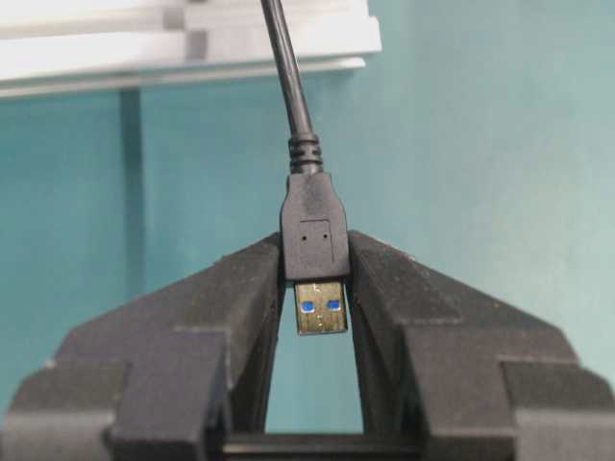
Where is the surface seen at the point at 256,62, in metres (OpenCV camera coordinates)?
(-0.014, -0.054, 0.202)

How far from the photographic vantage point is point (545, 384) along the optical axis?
6.5 centimetres

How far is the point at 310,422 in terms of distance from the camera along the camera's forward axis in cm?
22.8

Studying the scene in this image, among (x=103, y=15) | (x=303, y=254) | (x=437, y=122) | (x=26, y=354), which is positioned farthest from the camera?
(x=437, y=122)

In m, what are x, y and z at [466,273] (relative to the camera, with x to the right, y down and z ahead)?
(0.067, 0.018, 0.240)

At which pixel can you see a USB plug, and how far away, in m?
(315, 240), 0.129 m

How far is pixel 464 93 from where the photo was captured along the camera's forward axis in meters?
0.240

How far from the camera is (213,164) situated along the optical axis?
0.728 feet

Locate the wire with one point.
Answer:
(288, 77)

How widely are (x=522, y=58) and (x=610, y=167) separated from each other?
5.9 centimetres

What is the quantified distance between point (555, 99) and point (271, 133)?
118 millimetres

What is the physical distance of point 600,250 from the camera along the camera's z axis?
251 mm

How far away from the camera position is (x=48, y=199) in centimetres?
21.1

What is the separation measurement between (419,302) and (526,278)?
172 millimetres

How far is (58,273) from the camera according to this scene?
21.1 cm

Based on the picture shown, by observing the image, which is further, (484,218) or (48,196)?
(484,218)

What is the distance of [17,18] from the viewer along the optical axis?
7.25 inches

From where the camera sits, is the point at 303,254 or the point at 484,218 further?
the point at 484,218
